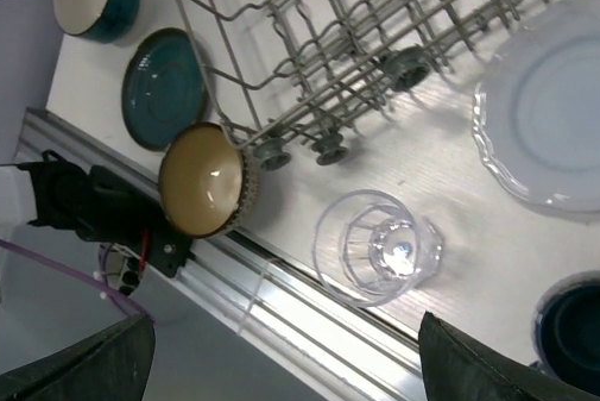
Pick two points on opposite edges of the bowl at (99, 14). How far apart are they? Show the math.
Physical span: about 9.9 cm
Opposite edges: (55, 14), (137, 14)
Span in pixels = 137 - 55 = 82 px
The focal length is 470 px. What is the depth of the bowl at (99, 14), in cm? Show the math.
Distance = focal length * physical span / span in pixels = 470 * 9.9 / 82 = 56.7 cm
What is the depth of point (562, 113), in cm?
33.7
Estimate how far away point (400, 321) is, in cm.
41.4
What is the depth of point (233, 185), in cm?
49.2
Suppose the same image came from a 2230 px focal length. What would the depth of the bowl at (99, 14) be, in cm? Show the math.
Distance = focal length * physical span / span in pixels = 2230 * 9.9 / 82 = 269.2 cm
